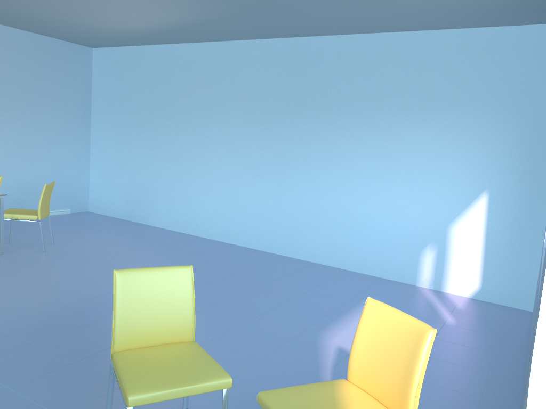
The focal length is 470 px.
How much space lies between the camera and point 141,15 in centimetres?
496

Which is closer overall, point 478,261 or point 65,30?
point 478,261

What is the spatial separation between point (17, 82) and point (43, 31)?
756mm

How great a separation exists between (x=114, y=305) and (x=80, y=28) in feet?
16.3

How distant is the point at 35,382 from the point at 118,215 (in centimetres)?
488

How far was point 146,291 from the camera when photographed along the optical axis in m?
2.02

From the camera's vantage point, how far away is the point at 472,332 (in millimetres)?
3494

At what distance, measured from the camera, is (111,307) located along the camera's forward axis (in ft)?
11.3

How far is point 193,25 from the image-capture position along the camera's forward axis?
205 inches

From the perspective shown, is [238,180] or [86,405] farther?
[238,180]

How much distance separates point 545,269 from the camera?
128 cm

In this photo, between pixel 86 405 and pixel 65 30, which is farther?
pixel 65 30

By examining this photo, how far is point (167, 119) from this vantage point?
20.9ft

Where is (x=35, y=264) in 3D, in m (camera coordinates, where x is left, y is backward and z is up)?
(2.20, -4.38, -0.56)

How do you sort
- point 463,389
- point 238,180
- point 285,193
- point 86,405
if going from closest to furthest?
point 86,405
point 463,389
point 285,193
point 238,180

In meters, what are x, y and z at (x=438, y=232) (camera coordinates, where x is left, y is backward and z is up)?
(-1.58, -4.51, -0.27)

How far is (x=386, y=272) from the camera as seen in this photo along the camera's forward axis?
189 inches

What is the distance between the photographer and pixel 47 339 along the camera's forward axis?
9.34ft

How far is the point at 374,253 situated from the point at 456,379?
219cm

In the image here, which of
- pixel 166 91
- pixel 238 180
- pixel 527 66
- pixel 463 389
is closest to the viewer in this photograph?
pixel 463 389

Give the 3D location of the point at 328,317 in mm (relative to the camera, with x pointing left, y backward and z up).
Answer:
(-421, -3576, -857)

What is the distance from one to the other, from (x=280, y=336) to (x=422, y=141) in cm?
254

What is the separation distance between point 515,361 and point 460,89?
257cm
